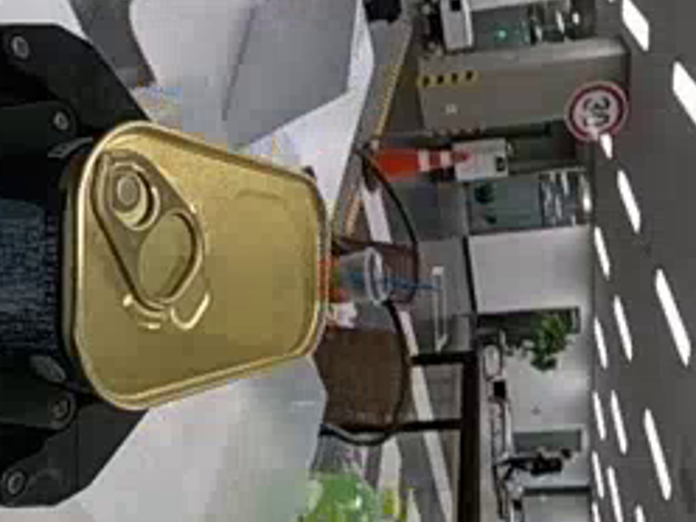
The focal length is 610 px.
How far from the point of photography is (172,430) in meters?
0.573

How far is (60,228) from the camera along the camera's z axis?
0.130 meters

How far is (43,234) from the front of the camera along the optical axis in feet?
0.428

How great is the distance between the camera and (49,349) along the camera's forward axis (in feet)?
0.436

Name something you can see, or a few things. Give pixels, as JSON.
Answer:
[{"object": "gold-topped rectangular can", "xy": [256, 268]}]

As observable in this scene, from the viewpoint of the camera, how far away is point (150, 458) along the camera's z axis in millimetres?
543
